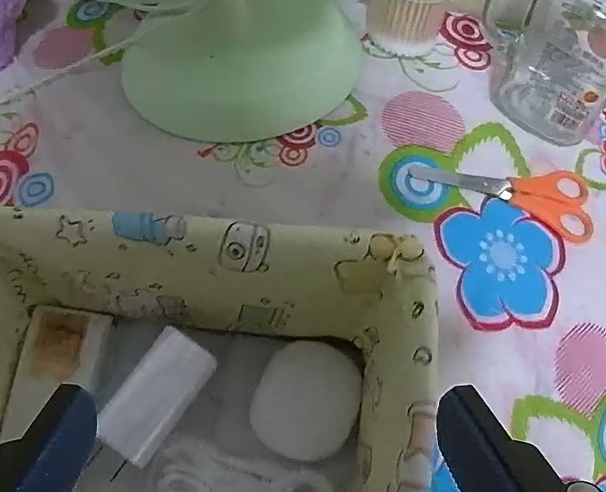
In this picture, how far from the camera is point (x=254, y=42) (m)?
0.316 metres.

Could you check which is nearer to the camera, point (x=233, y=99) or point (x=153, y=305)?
Point (x=153, y=305).

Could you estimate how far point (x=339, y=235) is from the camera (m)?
0.166 metres.

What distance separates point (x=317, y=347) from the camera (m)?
0.222 metres.

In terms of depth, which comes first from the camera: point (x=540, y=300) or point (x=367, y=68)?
Point (x=540, y=300).

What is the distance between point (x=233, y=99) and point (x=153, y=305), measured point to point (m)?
0.153 metres.

